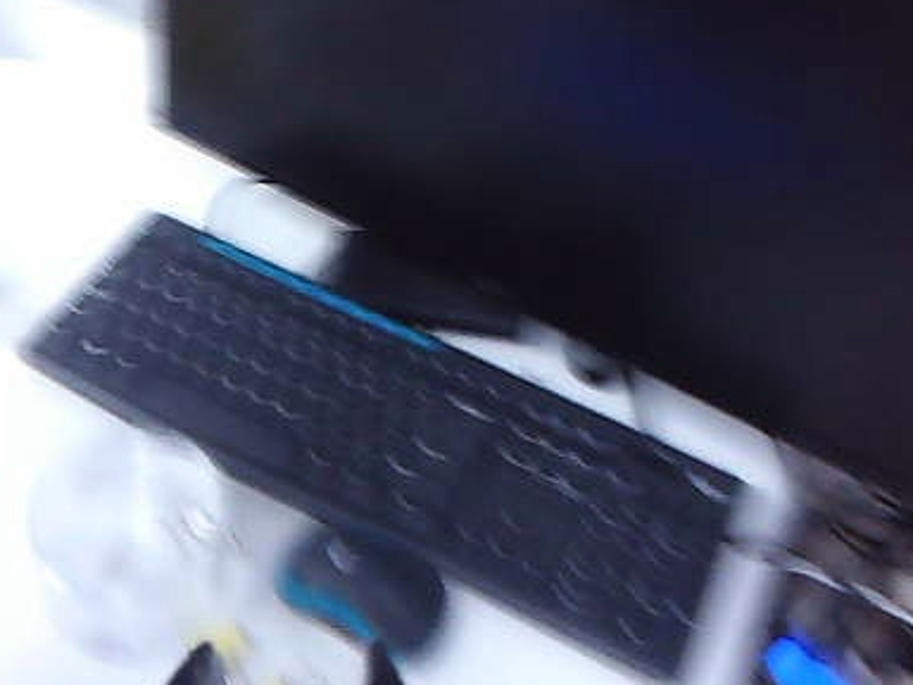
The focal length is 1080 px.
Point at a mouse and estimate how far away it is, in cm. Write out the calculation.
Location: (357, 583)
Opposite edges: (293, 551), (440, 624)
Apparent size = √((440 − 293)² + (624 − 551)²) = 164 px
True size ≈ 8.8 cm
Distance from the camera = focal length × true size / apparent size = 1080 × 8.8 / 164 = 58.0 cm
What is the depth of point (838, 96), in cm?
48.9
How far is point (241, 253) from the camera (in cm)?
73.9
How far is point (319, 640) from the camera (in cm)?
58.4
